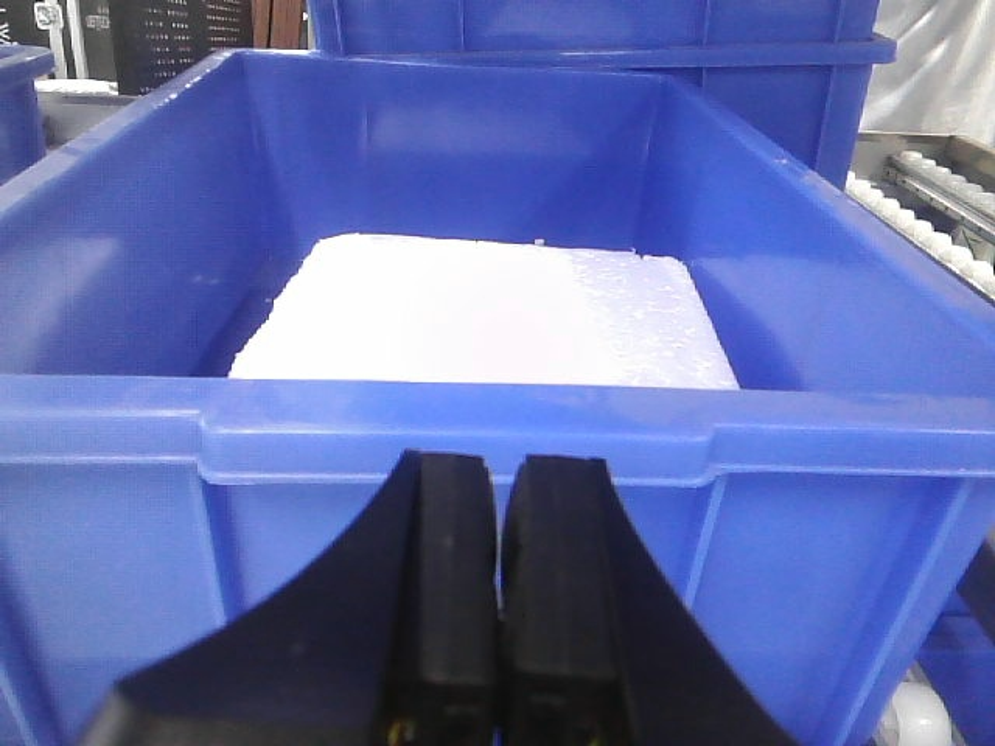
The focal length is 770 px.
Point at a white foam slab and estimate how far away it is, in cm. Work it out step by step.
Pixel: (490, 311)
Endpoints: (272, 305), (708, 315)
Span in the image = √((708 − 272)² + (315 − 305)²) = 436 px
Actual span ≈ 24.6 cm
Distance from the camera = focal length × actual span ÷ span in the image = 770 × 24.6 ÷ 436 = 43.4 cm
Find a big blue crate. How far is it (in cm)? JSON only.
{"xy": [468, 421], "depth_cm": 17.6}
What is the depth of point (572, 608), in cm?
8.4
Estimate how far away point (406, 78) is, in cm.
60.1
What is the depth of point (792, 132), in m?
0.646
